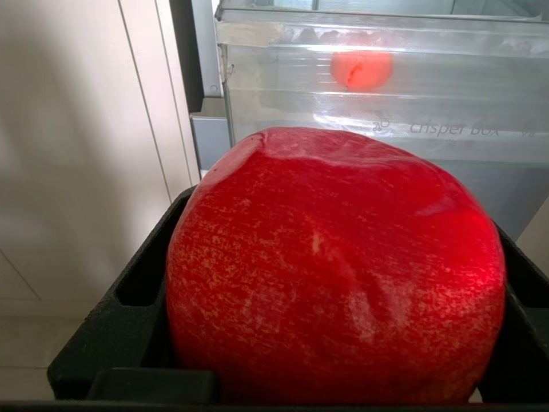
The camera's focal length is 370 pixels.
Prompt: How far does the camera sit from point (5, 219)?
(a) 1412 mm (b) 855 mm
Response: (b)

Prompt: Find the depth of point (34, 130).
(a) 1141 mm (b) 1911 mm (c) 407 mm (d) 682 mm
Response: (d)

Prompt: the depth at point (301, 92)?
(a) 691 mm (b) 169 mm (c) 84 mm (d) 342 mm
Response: (d)

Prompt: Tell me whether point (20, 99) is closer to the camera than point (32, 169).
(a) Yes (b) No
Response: (a)

